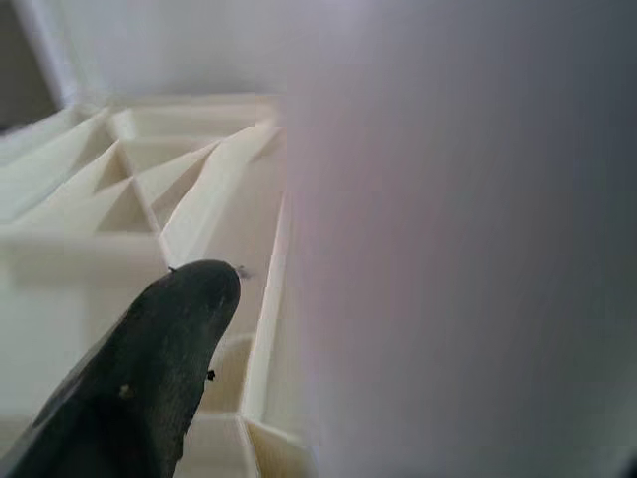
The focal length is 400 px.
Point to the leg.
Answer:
(468, 240)

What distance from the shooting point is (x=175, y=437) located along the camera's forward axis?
0.065 m

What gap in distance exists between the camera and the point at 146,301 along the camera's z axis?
73 millimetres
